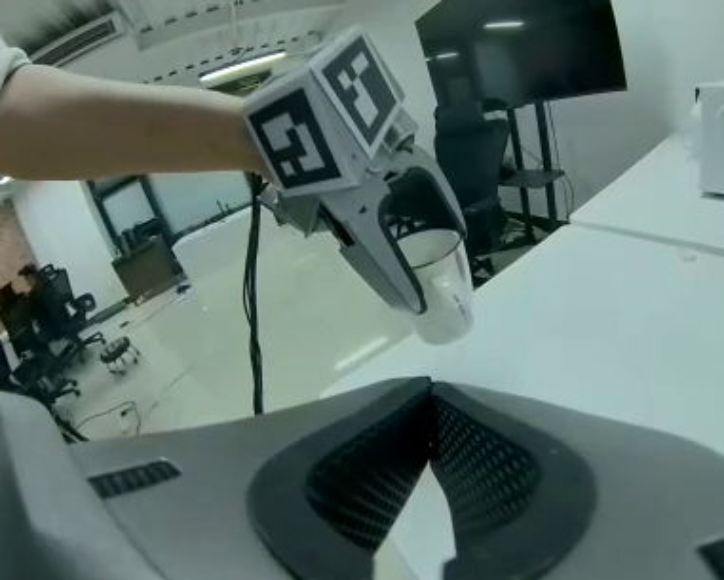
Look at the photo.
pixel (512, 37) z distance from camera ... 0.79 m.
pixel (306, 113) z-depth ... 0.13 m.
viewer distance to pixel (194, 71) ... 3.28 m.
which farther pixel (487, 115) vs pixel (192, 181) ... Pixel (192, 181).
